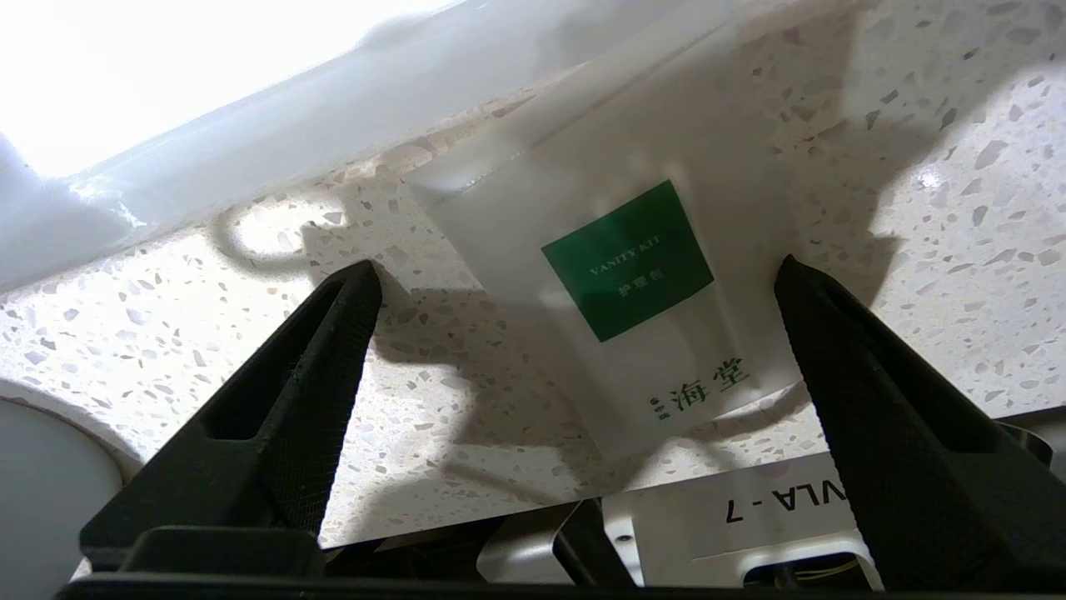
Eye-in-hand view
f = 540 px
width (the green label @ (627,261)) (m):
0.030
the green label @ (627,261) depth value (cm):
12.1
